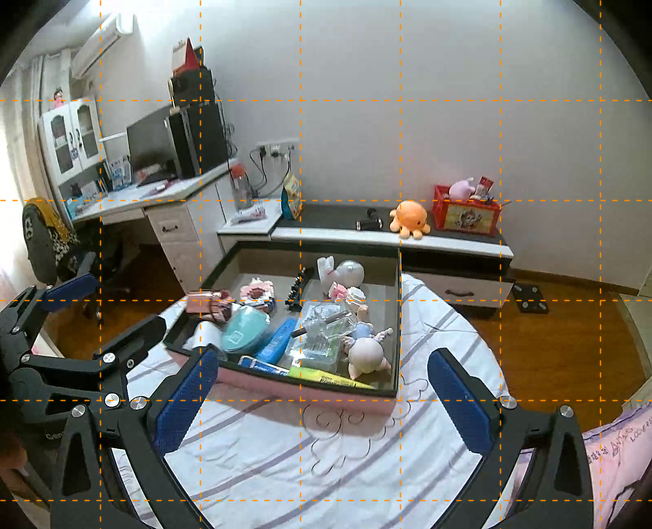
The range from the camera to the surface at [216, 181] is 113 cm.
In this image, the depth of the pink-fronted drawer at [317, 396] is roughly 23 cm.
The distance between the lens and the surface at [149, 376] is 28 cm.
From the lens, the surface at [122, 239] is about 150 cm away.
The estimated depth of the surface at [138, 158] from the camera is 121 cm.
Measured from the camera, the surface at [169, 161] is 125 cm away.
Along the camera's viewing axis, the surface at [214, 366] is 10 cm out.
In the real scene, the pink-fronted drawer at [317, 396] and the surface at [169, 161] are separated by 164 cm, point to point.
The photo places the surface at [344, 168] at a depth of 123 cm.
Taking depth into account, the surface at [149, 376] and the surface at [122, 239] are 184 cm apart.
